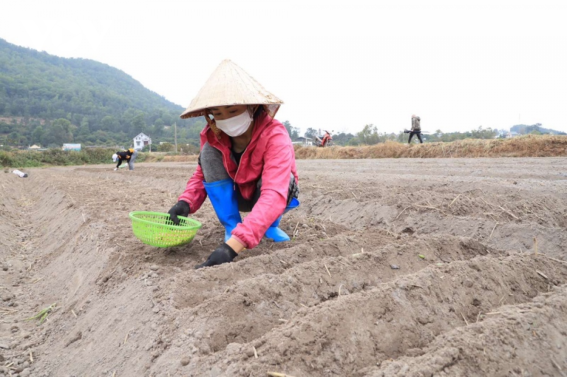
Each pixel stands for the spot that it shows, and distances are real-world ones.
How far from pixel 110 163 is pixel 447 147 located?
25967 millimetres

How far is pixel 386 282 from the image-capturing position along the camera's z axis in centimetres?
200

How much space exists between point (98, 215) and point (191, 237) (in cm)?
218

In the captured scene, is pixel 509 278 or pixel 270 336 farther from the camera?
pixel 509 278

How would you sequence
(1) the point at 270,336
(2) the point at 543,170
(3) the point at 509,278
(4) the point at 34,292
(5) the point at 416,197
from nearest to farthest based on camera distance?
(1) the point at 270,336, (3) the point at 509,278, (4) the point at 34,292, (5) the point at 416,197, (2) the point at 543,170

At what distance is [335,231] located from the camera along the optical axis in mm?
3174

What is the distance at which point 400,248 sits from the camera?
2.42 m

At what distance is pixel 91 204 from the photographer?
5066 millimetres

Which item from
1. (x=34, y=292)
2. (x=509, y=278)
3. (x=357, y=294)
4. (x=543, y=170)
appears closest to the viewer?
(x=357, y=294)

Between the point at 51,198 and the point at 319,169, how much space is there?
19.9 feet

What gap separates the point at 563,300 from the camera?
1.66 metres

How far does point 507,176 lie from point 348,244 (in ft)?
13.7

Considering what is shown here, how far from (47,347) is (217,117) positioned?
5.20 ft

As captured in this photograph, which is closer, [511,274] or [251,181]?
[511,274]

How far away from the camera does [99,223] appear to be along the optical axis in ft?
12.1

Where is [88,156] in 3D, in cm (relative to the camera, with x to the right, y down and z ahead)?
(-1650, -269, 3097)

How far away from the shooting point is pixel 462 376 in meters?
1.22

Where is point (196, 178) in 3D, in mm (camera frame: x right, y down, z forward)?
(-676, -75, 2846)

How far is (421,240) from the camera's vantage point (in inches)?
102

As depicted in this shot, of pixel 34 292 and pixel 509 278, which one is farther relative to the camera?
pixel 34 292

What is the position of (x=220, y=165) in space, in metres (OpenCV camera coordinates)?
(-0.45, -0.16, 2.59)

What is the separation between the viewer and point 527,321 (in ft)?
4.81

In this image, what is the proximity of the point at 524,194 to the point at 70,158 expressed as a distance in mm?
32272
